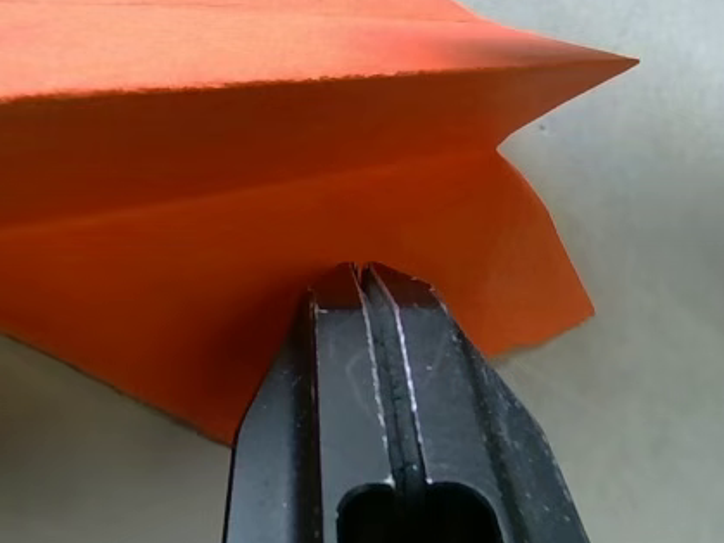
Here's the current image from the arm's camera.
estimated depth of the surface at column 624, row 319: 0.143 meters
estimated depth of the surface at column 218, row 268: 0.093 meters
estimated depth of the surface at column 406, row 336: 0.073 meters
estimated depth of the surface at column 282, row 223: 0.100 meters
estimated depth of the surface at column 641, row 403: 0.135 meters
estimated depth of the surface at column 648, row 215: 0.166 meters
